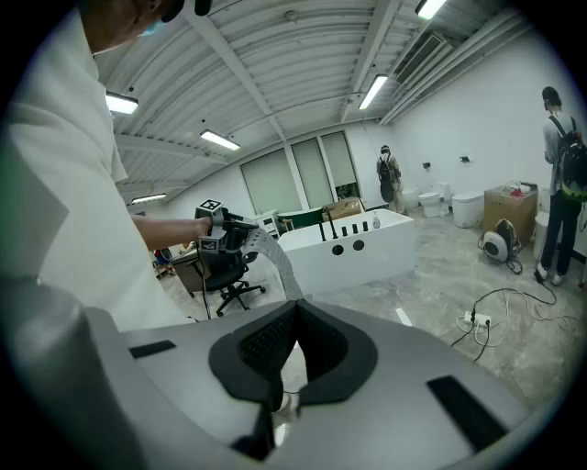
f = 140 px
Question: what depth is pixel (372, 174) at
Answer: I'd estimate 3.58 m.

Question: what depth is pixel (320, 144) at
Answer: I'd estimate 3.61 m.

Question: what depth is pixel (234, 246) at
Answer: I'd estimate 0.41 m.

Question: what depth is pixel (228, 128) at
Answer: I'd estimate 2.34 m.

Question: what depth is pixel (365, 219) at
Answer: I'd estimate 1.52 m.

